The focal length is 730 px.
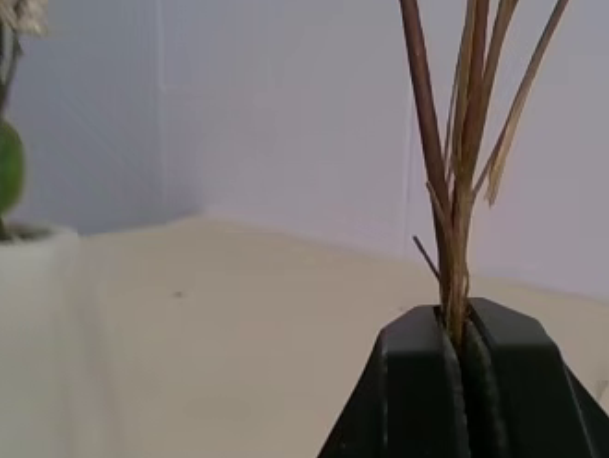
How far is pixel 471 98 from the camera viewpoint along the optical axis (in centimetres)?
10.2

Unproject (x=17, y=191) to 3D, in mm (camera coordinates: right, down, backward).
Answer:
(-80, -10, -217)

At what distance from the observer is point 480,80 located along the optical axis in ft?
0.34

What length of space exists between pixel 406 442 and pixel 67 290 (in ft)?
0.57

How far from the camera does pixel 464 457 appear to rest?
6.2 centimetres

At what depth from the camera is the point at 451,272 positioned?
0.296 ft

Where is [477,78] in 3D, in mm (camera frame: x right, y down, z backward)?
(25, -21, -103)

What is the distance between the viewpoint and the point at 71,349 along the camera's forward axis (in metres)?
0.22

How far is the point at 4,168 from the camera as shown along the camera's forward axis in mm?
209

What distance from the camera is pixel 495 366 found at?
0.232 feet

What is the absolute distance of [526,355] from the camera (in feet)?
0.23

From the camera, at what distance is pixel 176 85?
1001 mm

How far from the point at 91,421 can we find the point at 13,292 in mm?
45

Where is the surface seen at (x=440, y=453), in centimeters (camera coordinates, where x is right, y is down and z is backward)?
(1.2, 2.0, -6.2)
